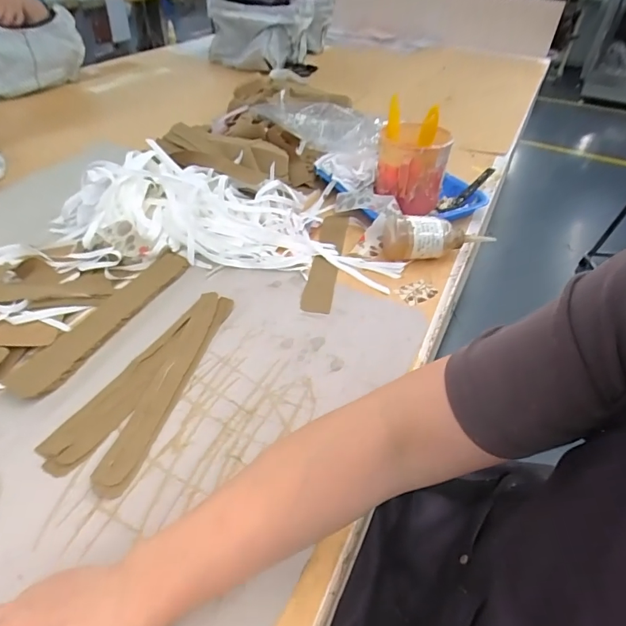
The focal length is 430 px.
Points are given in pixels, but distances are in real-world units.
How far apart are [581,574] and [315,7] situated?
60.24 inches

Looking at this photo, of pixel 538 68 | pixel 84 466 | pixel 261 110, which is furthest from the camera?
pixel 538 68

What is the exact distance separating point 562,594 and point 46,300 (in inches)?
22.68

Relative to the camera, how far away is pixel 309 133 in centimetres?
86.9

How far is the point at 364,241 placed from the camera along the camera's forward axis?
67.4cm

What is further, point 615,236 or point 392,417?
point 615,236

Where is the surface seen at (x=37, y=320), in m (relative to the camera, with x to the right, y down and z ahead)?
(-0.325, 0.008, 0.512)

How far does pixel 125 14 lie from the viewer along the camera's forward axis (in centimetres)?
218.1

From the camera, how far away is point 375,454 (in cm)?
28.8

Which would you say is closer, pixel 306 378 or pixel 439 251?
pixel 306 378

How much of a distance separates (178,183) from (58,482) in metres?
0.421

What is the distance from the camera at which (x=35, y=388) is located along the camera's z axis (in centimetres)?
44.8

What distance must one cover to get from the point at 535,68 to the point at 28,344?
5.591ft

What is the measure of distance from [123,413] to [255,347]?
0.156 m

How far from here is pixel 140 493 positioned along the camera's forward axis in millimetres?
382

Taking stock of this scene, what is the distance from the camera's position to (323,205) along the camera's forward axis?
770mm

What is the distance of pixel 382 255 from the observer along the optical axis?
65.3 centimetres

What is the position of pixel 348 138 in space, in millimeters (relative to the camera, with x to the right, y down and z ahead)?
(66, -328, 813)

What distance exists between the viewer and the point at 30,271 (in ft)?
1.879

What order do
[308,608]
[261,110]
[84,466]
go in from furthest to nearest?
[261,110], [84,466], [308,608]

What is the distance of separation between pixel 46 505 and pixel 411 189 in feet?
1.991

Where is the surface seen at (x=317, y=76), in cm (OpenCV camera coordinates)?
(1.5, -72.1, 132.0)

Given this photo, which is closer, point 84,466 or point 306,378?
point 84,466
